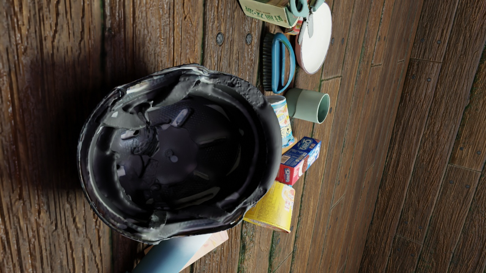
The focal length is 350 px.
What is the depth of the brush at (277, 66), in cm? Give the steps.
Edge pixels: (278, 32), (278, 93)
True span across the view ≈ 14.1 cm
Apparent span = 93 - 32 = 61 px
Depth = focal length × true span / apparent span = 350 × 14.1 / 61 = 80.9 cm
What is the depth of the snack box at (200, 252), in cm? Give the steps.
Edge pixels: (144, 253), (228, 236)
True span across the view ≈ 16.7 cm
Apparent span = √((228 - 144)² + (253 - 236)²) = 86 px
Depth = focal length × true span / apparent span = 350 × 16.7 / 86 = 68.0 cm
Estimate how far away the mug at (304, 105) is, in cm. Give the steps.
Edge pixels: (284, 96), (329, 106)
True span across the view ≈ 12.7 cm
Apparent span = √((329 - 284)² + (106 - 96)²) = 46 px
Depth = focal length × true span / apparent span = 350 × 12.7 / 46 = 96.6 cm
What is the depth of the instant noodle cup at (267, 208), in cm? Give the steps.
Edge pixels: (243, 218), (290, 231)
True span across the view ≈ 12.7 cm
Apparent span = √((290 - 243)² + (231 - 218)²) = 49 px
Depth = focal length × true span / apparent span = 350 × 12.7 / 49 = 90.7 cm
